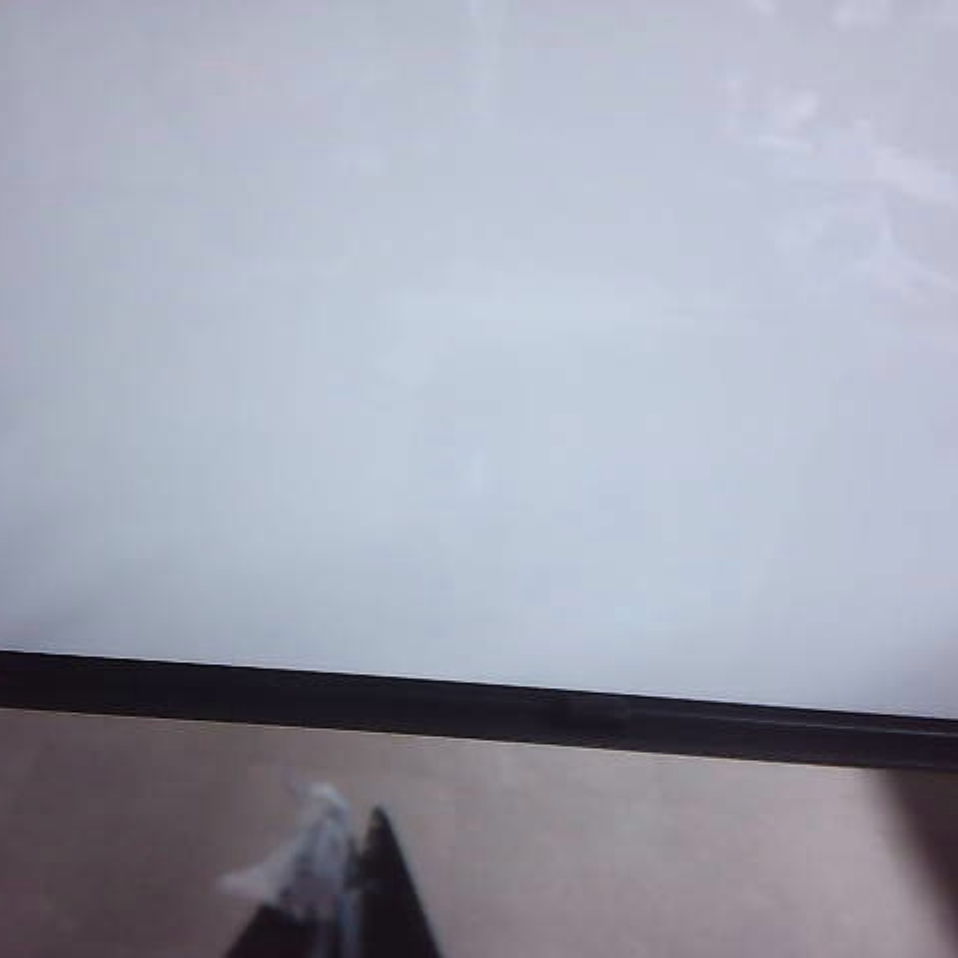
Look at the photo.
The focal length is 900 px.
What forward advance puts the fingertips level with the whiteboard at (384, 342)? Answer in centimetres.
Estimated 30.6 cm.

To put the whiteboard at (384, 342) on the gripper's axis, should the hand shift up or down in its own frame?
It's down in the gripper's frame.

